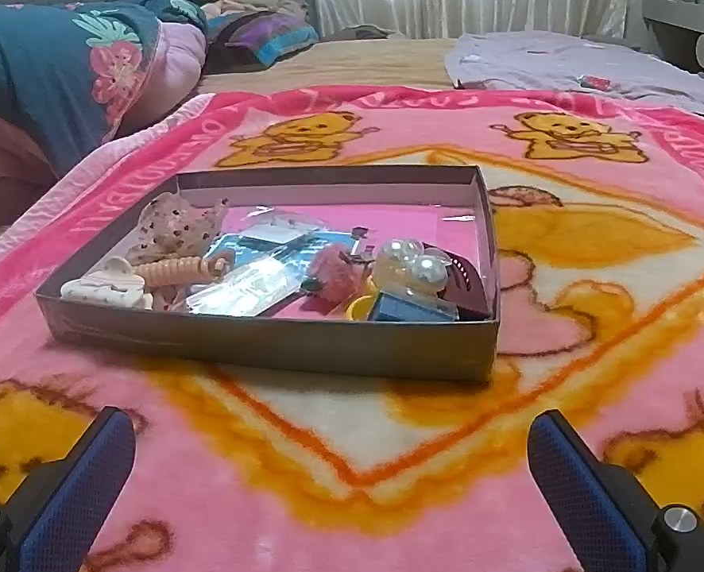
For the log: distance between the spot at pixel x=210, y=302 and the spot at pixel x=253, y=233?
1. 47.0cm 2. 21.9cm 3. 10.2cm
3
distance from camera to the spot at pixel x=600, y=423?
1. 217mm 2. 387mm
1
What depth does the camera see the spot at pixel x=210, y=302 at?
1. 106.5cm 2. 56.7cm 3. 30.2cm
3
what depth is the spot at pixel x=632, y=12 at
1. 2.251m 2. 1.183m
1
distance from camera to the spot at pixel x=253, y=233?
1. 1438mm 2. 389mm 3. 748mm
2
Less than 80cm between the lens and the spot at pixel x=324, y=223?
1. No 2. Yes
2
